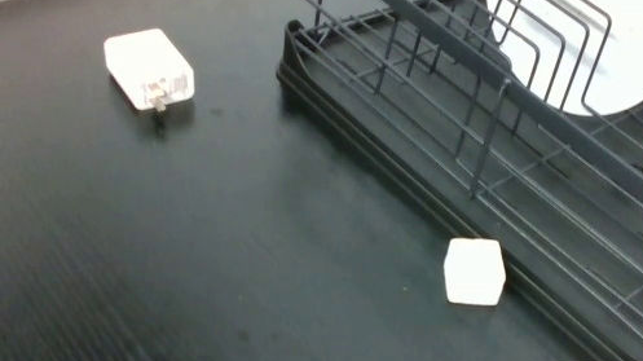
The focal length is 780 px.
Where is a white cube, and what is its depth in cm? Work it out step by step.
Position in the image: (472, 268)
Edge pixels: (474, 240), (474, 304)
Size in the image = 304 − 240 = 64 px
Real size ≈ 4.4 cm
Depth = focal length × real size ÷ size in the image = 780 × 4.4 ÷ 64 = 53.6 cm
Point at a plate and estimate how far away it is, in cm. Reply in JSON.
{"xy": [611, 3], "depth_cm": 65.4}
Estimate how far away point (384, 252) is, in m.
0.551
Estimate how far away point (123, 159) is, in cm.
55.6
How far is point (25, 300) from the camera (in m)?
0.467
